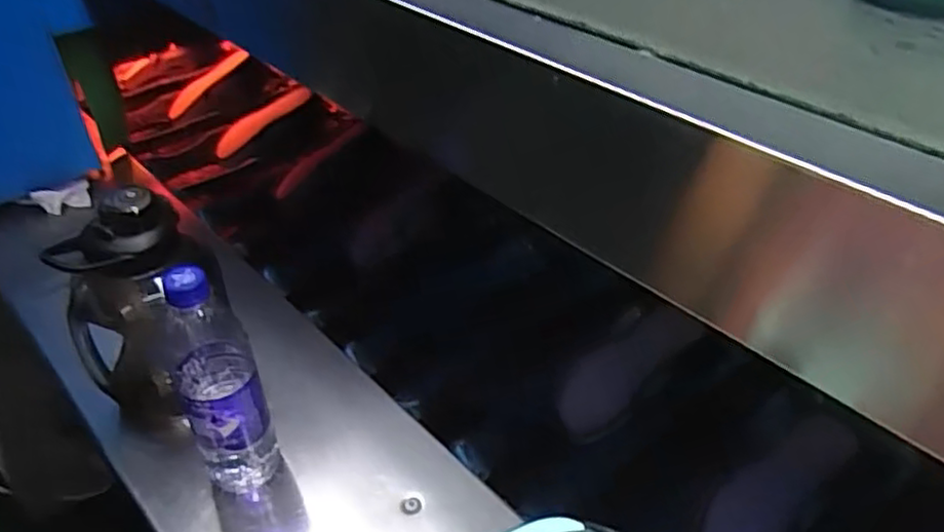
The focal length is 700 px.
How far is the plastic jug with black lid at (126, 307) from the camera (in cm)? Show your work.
Edge pixels: (96, 199), (181, 418)
Actual size ≈ 22.3 cm
Size in pixels = √((181 − 96)² + (418 − 199)²) = 235 px
Depth = focal length × actual size / size in pixels = 700 × 22.3 / 235 = 66.4 cm
